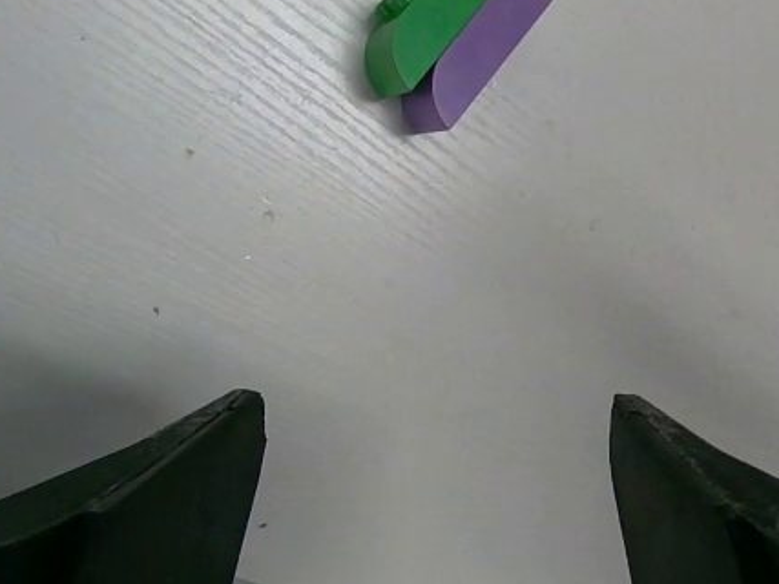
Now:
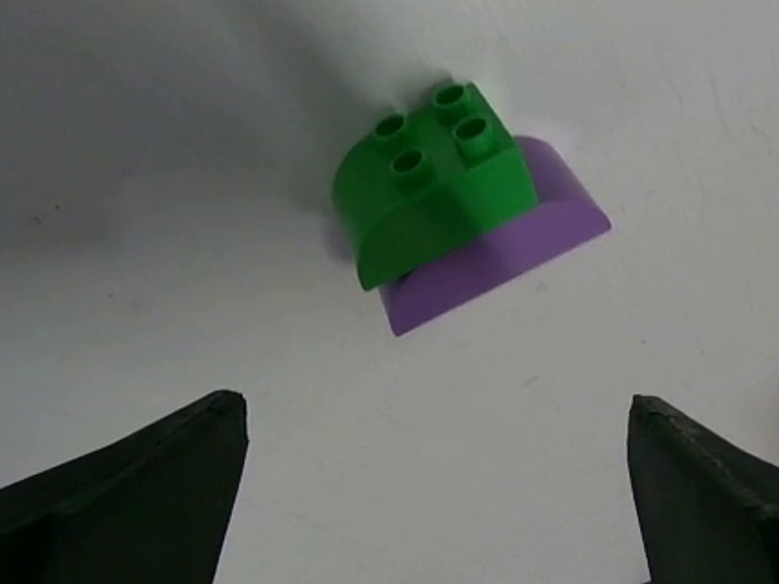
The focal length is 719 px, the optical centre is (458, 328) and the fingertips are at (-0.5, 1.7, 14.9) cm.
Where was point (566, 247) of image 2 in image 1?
[529, 23]
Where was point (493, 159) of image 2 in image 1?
out of view
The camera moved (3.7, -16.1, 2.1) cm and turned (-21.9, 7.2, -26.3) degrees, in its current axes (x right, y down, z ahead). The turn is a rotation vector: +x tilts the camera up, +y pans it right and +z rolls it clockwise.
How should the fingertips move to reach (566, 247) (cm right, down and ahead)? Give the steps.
In image 1: (529, 23)
Lens distortion: small
Without the rotation = (529, 23) rotated by (21.9, -7.2, 26.3) degrees = (680, -298)
Shift in y = -298 - 247 = -545 px
Pixels from centre = -298 - 328 = -626 px
Depth = (focal length · move down - pixels from centre · move ahead) / shift = (719 · (-16.1) - (-626) · 2.1) / (-545) = (-11575.9 - (-1314.6)) / (-545) = -10261.3 / (-545) = 18.8 cm
Right of the camera = (x - centre x) · depth / focal length = (566 - 458) · 18.8 / 719 = 2.8 cm
Down from the camera = (y - centre y) · depth / focal length = (247 - 328) · 18.8 / 719 = -2.1 cm
Offset = (right, down, depth) - fingertips = (2.8, -2.1, 18.8) - (-0.5, 1.7, 14.9) = (3.3, -3.8, 3.9) cm
If I closed now, would that point be between the fingertips? no
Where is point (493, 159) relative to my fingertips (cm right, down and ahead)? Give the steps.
In image 1: out of view, so can't triangulate
Depth by eye ≈ 16.2 cm
Right of the camera = (x - centre x) · depth / focal length = (493 - 458) · 16.2 / 719 = 0.8 cm
Down from the camera = (y - centre y) · depth / focal length = (159 - 328) · 16.2 / 719 = -3.8 cm
Offset = (right, down, depth) - fingertips = (0.8, -3.8, 16.2) - (-0.5, 1.7, 14.9) = (1.3, -5.5, 1.3) cm
If I closed now, would that point be between the fingertips? no
